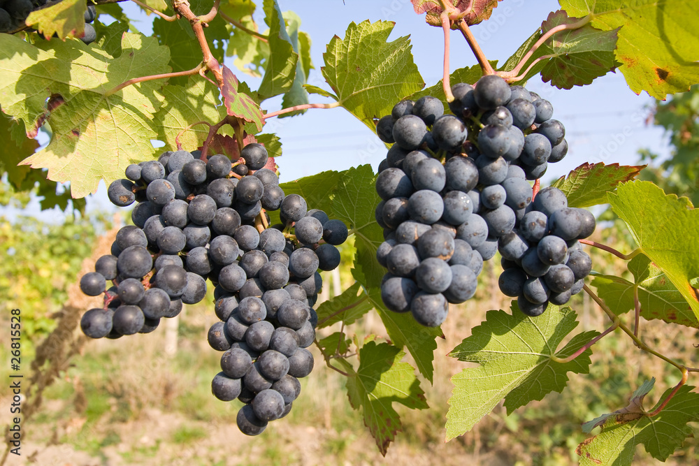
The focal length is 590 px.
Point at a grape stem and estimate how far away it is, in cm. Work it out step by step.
Pixel: (644, 348)
Edge pixels: (586, 284), (678, 389)
Size in pixels = sqrt((678 - 586)^2 + (389 - 284)^2) = 140 px
Physical size: about 6.8 cm
Depth = focal length * physical size / size in pixels = 590 * 6.8 / 140 = 28.7 cm
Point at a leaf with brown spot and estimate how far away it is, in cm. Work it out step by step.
Pixel: (382, 390)
Edge pixels: (374, 341), (385, 455)
Size in pixels = sqrt((385 - 374)^2 + (455 - 341)^2) = 115 px
Physical size: about 7.2 cm
Depth = focal length * physical size / size in pixels = 590 * 7.2 / 115 = 36.9 cm
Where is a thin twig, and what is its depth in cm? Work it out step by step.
Pixel: (153, 78)
Edge pixels: (104, 93), (203, 65)
Size in pixels = sqrt((203 - 104)^2 + (93 - 65)^2) = 103 px
Physical size: about 5.2 cm
Depth = focal length * physical size / size in pixels = 590 * 5.2 / 103 = 29.8 cm
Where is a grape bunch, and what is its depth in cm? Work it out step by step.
Pixel: (227, 256)
Edge pixels: (141, 163), (298, 394)
Size in pixels = sqrt((298 - 141)^2 + (394 - 163)^2) = 279 px
Physical size: about 12.4 cm
Depth = focal length * physical size / size in pixels = 590 * 12.4 / 279 = 26.2 cm
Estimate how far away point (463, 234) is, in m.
0.23
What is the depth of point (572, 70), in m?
0.29
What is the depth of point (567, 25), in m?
0.27
